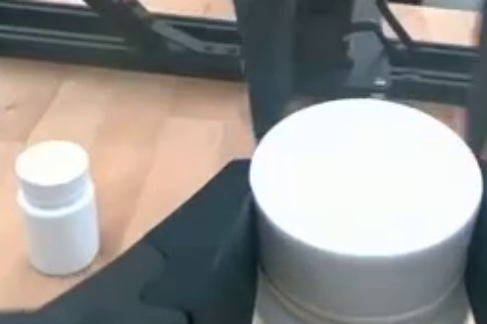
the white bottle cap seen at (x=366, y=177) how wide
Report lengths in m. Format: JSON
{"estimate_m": 0.031}
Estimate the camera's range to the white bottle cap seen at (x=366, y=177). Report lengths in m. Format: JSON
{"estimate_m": 0.094}
